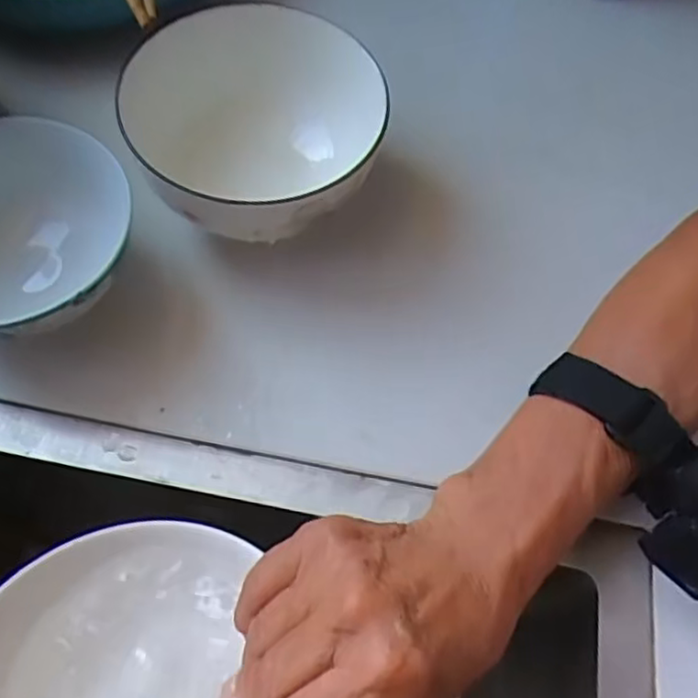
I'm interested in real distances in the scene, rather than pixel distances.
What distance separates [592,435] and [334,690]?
14.7cm

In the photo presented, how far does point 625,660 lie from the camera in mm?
299

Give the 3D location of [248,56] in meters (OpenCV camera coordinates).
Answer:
(-0.054, -0.156, 0.359)

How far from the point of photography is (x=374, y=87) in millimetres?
355

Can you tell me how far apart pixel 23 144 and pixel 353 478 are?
0.738 feet

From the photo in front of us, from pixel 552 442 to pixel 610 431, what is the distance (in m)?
0.025

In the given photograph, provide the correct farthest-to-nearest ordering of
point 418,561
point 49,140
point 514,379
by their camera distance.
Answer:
point 514,379 > point 49,140 > point 418,561

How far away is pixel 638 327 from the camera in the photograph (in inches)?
12.48

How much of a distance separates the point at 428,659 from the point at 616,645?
12.2cm

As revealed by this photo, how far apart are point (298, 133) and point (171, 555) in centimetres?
23.5

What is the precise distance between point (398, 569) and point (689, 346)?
0.168 m

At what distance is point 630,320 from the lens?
1.058 ft

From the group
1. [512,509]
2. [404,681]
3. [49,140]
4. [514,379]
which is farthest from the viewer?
[514,379]

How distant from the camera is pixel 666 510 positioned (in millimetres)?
286

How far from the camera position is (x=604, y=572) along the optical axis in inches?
12.30

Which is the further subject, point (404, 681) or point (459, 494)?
point (459, 494)

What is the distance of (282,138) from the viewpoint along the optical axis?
1.259ft

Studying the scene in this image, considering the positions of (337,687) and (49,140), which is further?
(49,140)

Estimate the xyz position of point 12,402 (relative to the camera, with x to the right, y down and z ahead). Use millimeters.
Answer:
(-165, 26, 329)

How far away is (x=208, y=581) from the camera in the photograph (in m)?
0.286

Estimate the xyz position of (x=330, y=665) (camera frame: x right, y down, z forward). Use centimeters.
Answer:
(-0.6, 10.7, 23.1)

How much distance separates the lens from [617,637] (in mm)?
303

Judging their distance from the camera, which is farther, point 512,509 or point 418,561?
point 512,509
